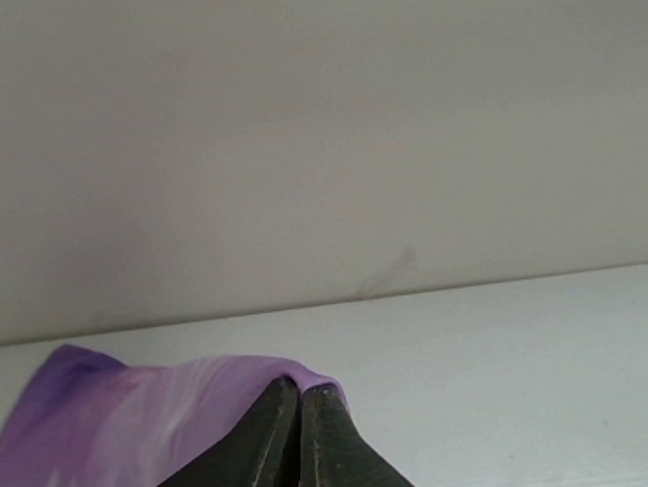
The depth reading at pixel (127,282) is 54.9 centimeters.
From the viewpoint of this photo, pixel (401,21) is 39.6 centimeters away.
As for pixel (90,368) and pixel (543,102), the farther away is pixel (90,368).
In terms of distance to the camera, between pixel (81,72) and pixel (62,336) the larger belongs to pixel (62,336).
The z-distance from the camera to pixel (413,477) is 51.8 centimeters.
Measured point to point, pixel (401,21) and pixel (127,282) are 29.5 centimeters apart.
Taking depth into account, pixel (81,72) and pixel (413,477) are 36.5 centimeters apart.
